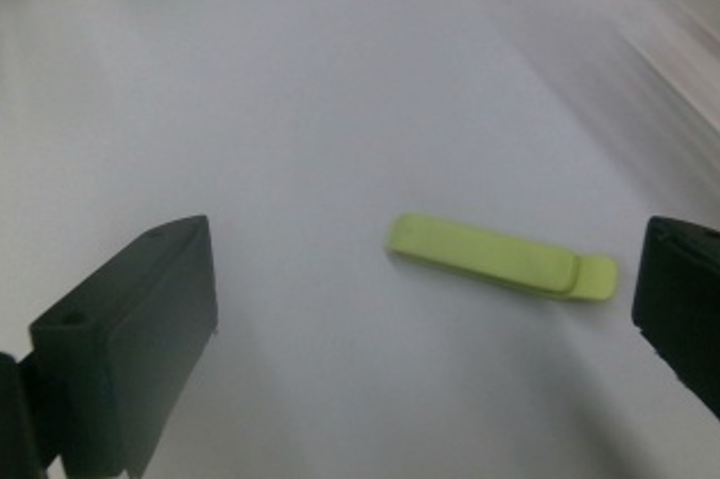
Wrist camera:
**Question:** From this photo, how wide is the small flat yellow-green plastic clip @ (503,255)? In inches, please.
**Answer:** 0.6 in

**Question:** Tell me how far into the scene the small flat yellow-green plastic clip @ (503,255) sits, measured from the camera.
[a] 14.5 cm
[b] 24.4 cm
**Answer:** a

